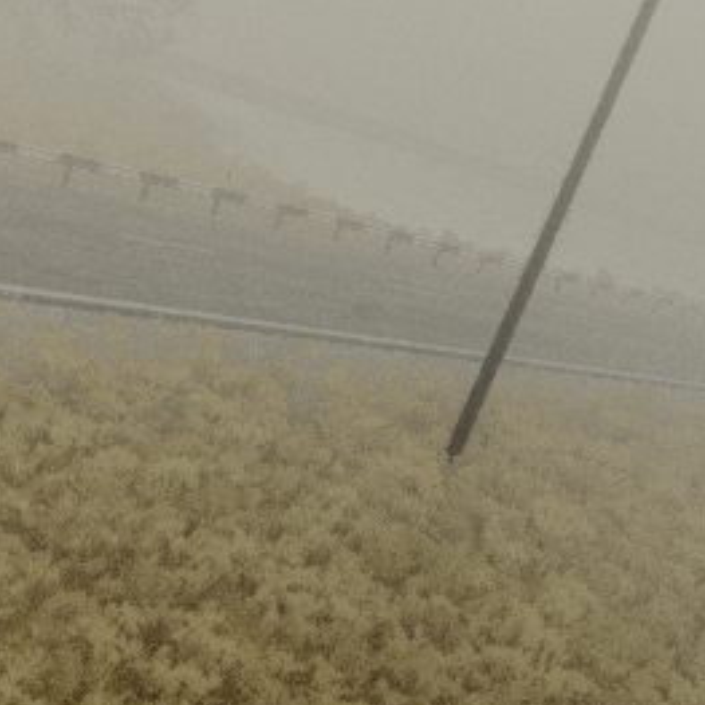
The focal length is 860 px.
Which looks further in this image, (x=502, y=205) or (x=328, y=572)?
(x=502, y=205)

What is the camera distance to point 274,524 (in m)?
12.0

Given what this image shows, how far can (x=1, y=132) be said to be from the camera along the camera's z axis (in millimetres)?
24477

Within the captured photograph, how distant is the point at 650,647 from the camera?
11.8 metres

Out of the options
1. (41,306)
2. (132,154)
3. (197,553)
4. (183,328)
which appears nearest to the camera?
(197,553)

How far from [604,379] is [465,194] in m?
33.9

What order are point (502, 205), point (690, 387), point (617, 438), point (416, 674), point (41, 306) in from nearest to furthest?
1. point (416, 674)
2. point (41, 306)
3. point (617, 438)
4. point (690, 387)
5. point (502, 205)

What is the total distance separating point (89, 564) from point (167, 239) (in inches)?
472

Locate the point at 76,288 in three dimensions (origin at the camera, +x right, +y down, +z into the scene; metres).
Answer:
(-4.95, -1.28, 16.50)

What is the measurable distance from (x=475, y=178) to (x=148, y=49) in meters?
31.8

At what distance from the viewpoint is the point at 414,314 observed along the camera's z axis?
22.2 meters

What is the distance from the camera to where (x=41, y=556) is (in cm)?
971

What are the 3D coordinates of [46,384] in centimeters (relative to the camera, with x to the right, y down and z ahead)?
(-438, 38, 1338)

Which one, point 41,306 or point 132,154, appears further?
point 132,154

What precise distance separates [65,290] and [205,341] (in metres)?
2.61

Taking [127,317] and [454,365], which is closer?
[127,317]

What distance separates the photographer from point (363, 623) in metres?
9.63

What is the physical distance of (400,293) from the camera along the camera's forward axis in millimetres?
23485

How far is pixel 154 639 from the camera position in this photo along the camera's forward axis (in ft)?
31.7

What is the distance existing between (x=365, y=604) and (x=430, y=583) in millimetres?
1430
